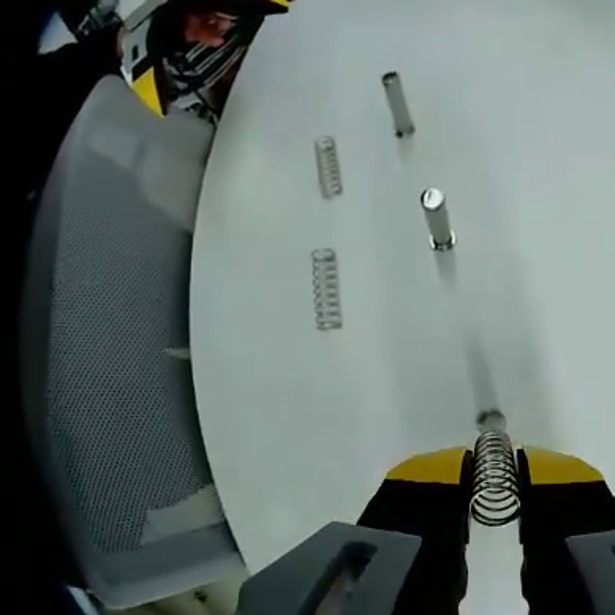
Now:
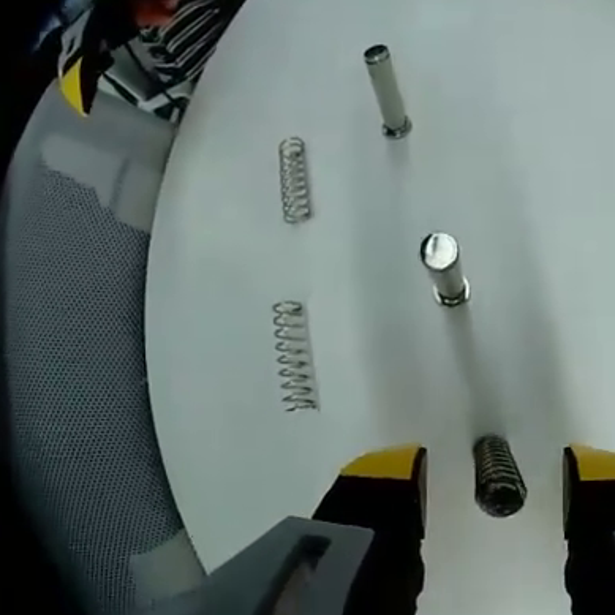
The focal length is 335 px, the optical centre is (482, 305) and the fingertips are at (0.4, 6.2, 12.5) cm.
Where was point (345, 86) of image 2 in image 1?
[363, 96]
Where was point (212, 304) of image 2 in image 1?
[257, 257]
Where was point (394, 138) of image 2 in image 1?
[402, 138]
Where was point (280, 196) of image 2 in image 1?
[317, 177]
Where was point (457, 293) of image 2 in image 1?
[446, 240]
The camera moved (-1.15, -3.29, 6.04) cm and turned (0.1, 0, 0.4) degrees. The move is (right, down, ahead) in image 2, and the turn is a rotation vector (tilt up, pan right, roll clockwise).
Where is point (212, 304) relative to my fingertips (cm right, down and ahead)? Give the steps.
Match in image 1: (257, 257)
Lens distortion: too large to triangulate
Depth ≈ 14.8 cm
Right of the camera ≈ -15.6 cm
Down from the camera ≈ 0.0 cm
Offset = (right, down, depth) − fingertips = (-15.6, 0.0, 14.8) − (0.4, 6.2, 12.5) = (-16.0, -6.2, 2.3) cm
Between the fingers? no
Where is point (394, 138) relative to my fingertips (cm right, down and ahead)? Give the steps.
Match in image 1: (402, 138)
Lens distortion: too large to triangulate
Depth ≈ 16.7 cm
Right of the camera ≈ -4.9 cm
Down from the camera ≈ -9.4 cm
Offset = (right, down, depth) − fingertips = (-4.9, -9.4, 16.7) − (0.4, 6.2, 12.5) = (-5.3, -15.6, 4.2) cm
Between the fingers? no
